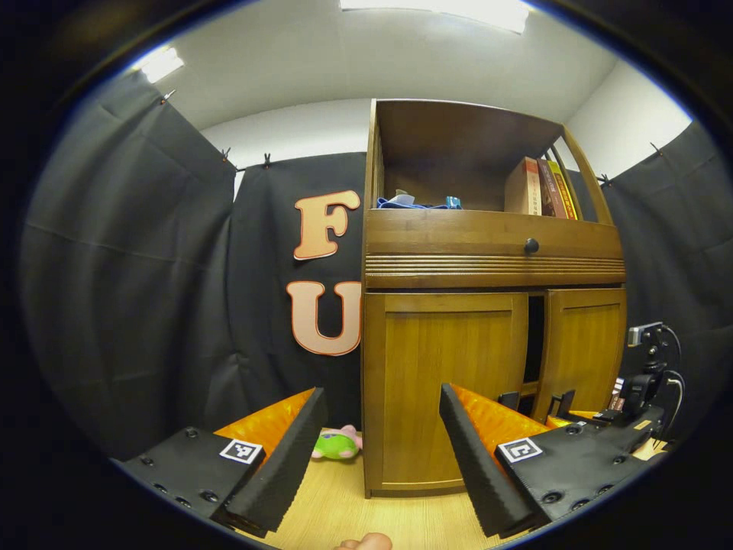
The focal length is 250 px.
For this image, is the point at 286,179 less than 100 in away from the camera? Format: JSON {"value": true}
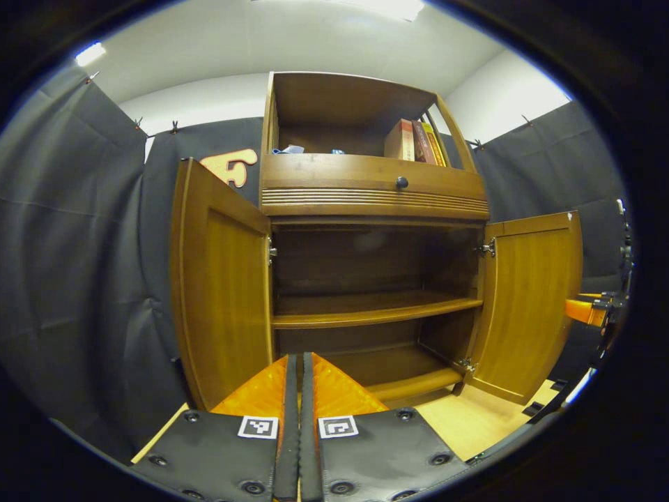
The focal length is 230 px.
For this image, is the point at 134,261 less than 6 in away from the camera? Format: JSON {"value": false}
